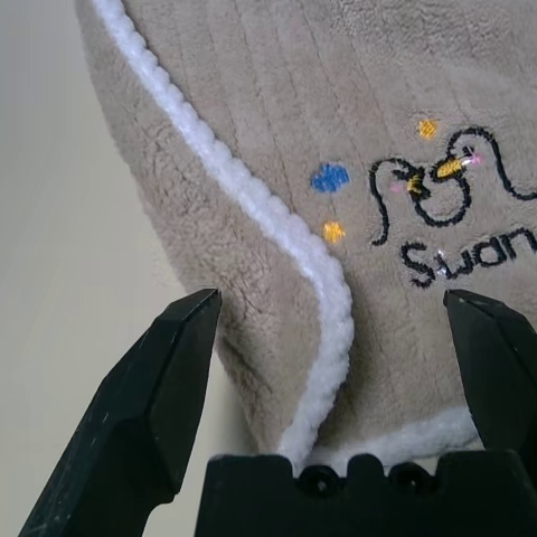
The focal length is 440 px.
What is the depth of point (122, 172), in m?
0.155
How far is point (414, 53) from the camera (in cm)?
14.7
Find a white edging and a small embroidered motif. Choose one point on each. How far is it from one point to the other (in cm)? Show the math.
White edging: at (280, 226), depth ~ 13.3 cm
Small embroidered motif: at (330, 178), depth ~ 13.6 cm
Offset across the image ~ 2.2 cm
Depth offset = 13.6 - 13.3 = 0.3 cm
Distance = sqrt(offset across the image**2 + depth offset**2) = sqrt(2.2**2 + 0.3**2) = 2.2 cm
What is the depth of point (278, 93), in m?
0.143
